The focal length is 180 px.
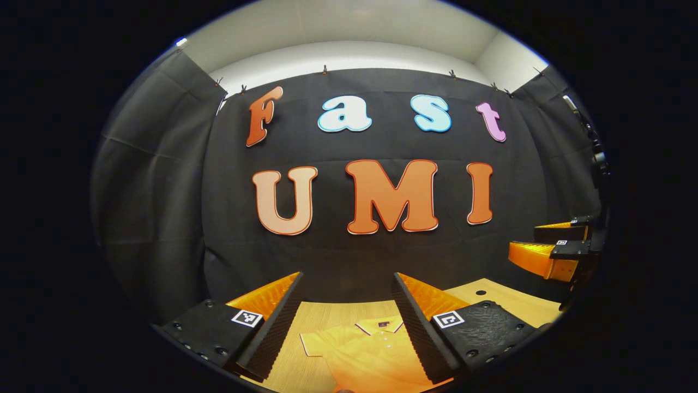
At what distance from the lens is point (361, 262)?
1.220 ft

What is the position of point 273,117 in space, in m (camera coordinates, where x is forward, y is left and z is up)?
(0.397, 0.206, 0.258)

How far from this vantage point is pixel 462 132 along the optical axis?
0.373 m

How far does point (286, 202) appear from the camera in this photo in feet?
1.245

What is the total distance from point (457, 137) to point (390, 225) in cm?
31.9

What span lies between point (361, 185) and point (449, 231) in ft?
0.806

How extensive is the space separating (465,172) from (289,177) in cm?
42.9

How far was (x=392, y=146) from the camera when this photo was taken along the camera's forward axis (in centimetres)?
37.5

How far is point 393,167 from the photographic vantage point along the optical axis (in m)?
0.370

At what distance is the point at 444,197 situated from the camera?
364 mm

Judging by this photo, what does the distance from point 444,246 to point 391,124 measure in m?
0.360

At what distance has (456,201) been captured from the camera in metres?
0.364

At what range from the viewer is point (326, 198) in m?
0.377

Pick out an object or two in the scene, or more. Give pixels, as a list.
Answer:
- wooden table (327, 316)

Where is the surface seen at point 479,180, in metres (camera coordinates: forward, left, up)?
(0.357, -0.337, 0.055)
